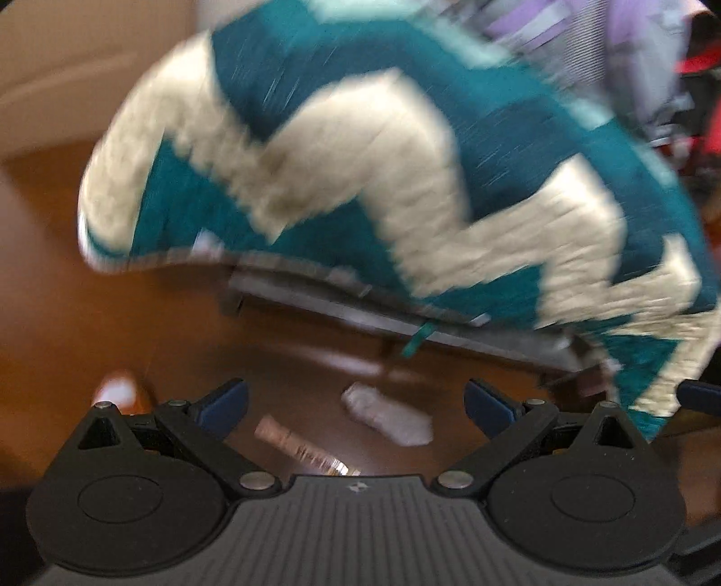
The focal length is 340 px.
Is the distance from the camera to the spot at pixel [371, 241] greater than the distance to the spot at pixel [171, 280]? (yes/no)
no
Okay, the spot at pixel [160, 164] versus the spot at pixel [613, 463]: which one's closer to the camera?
spot at pixel [613, 463]
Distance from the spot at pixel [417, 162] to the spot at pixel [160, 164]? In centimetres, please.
17.9
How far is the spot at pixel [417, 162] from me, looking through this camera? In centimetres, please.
17.9
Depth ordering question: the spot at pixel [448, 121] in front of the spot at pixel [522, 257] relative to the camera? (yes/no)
yes
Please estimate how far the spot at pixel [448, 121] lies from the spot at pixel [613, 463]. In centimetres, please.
18.6
